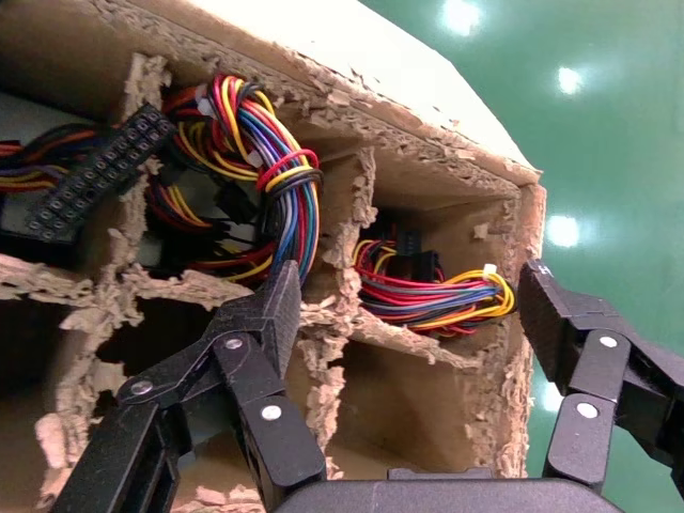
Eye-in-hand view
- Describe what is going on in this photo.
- A black two-fingered gripper is held over a worn box split into compartments by ragged dividers. Some of the compartments hold bundles of colourful cables with black connectors, while others look empty. A shiny green surface can be seen beyond the box.
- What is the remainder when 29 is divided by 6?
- 5
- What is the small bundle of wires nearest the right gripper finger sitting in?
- A compartment of the cardboard box
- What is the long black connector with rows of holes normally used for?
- Making an electrical connection
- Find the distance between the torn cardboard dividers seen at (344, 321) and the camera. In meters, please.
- The depth is 0.202 m.
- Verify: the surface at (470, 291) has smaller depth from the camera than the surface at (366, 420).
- yep
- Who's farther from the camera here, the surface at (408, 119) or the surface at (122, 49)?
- The surface at (408, 119) is further away.
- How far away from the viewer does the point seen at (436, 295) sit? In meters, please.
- The depth is 0.228 m.
